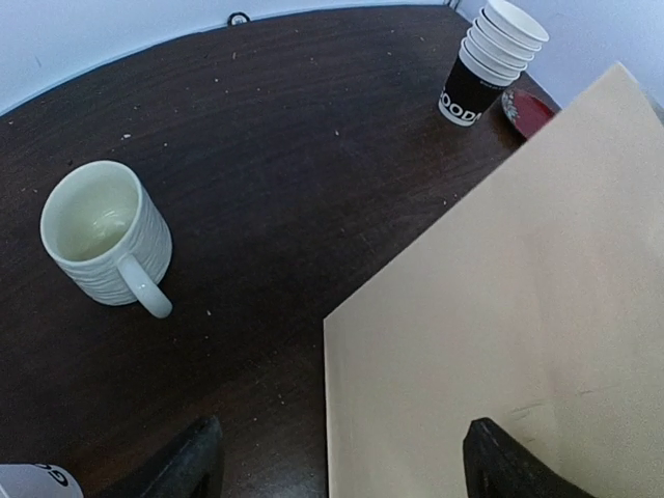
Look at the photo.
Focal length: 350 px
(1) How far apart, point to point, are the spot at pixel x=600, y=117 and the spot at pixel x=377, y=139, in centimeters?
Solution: 33.9 centimeters
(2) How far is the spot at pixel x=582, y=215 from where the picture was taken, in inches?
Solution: 3.7 inches
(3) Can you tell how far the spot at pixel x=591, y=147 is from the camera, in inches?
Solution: 3.6 inches
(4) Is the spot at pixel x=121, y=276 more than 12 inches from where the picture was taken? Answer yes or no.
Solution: no
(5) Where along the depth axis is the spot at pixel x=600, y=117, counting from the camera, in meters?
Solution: 0.088 meters
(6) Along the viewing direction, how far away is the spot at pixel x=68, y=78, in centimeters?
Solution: 35.6 centimeters
